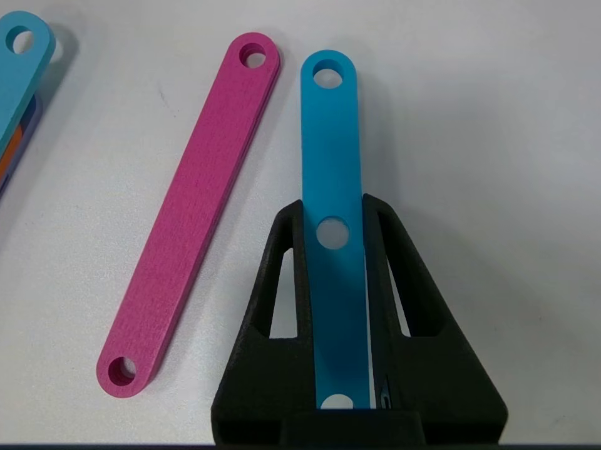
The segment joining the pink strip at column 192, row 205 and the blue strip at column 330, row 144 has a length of 49 mm.
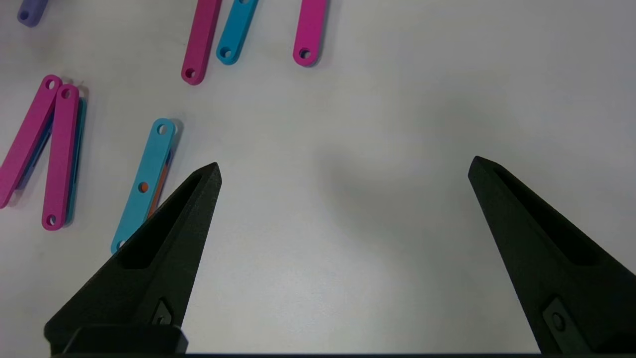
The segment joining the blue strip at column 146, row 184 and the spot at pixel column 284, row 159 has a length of 118 mm.
